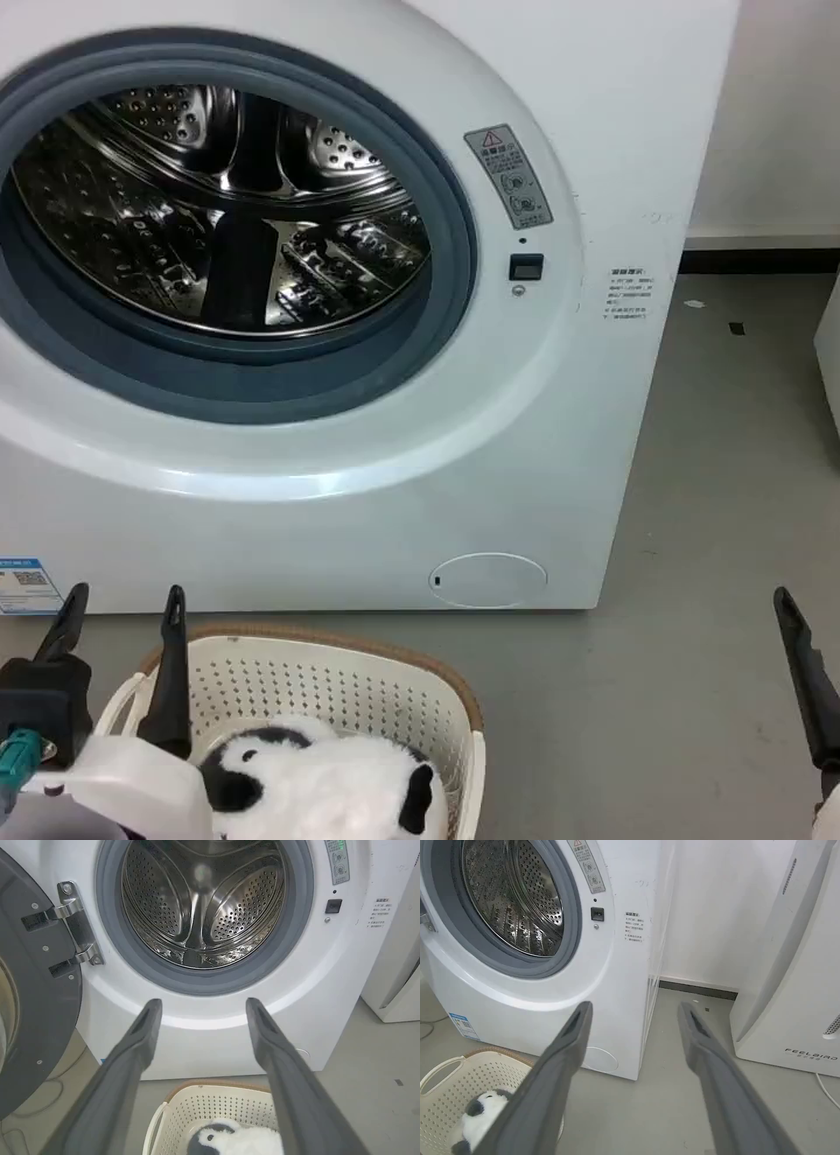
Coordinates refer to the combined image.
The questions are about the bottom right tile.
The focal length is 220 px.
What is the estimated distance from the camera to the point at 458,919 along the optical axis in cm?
47.6

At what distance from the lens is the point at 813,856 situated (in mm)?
397

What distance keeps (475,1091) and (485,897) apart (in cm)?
50.9

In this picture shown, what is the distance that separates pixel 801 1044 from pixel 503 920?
89.9 cm

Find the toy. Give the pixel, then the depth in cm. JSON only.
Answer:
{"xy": [478, 1116], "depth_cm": 45.9}

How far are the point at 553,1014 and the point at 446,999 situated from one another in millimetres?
357

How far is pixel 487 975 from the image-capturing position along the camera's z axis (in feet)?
1.75

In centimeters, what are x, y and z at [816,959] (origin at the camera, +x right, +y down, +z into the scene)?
(39.3, -8.1, 44.1)

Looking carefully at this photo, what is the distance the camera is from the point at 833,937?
1.340 ft

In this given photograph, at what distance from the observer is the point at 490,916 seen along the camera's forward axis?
0.56 meters

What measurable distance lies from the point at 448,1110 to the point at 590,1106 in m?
0.34

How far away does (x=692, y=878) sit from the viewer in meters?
0.72

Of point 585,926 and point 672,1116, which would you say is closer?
point 585,926

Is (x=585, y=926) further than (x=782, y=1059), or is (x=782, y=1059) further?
(x=782, y=1059)

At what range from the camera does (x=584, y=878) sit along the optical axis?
33.6 centimetres

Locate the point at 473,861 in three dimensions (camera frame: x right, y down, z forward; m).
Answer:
(-0.348, -0.304, 0.462)

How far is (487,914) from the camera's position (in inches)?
21.63
